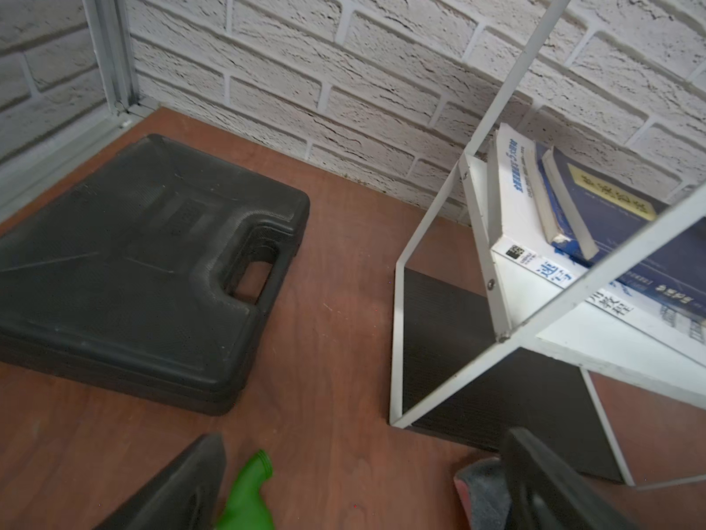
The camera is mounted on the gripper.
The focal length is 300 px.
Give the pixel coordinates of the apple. I can't answer that: there isn't an apple in the photo.
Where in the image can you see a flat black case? 123,266
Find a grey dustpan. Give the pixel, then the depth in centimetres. I can't see the grey dustpan here.
